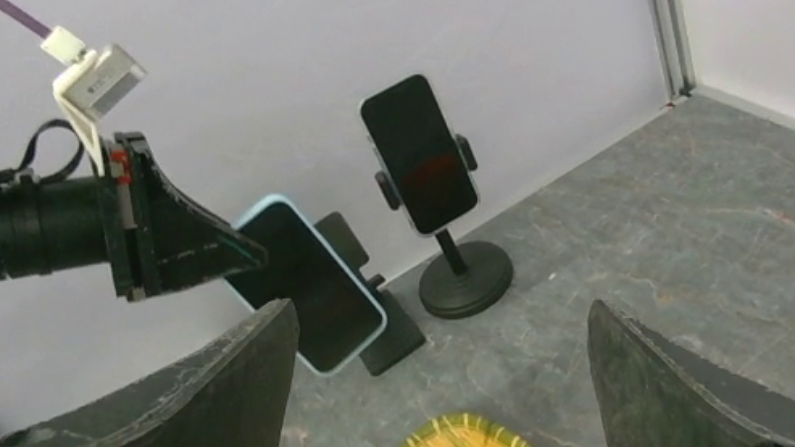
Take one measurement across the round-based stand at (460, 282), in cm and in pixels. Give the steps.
Real span ≈ 10.9 cm
Edge pixels: (422, 302), (509, 259)
Apparent span = sqrt((509 - 422)^2 + (302 - 259)^2) = 97 px
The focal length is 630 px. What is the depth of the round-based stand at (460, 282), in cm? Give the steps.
Depth = focal length * real span / apparent span = 630 * 10.9 / 97 = 70.8 cm
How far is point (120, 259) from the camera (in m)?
0.378
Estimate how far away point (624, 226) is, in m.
0.703
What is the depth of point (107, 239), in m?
0.371
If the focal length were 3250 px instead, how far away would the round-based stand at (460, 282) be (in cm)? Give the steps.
Depth = focal length * real span / apparent span = 3250 * 10.9 / 97 = 365.2 cm
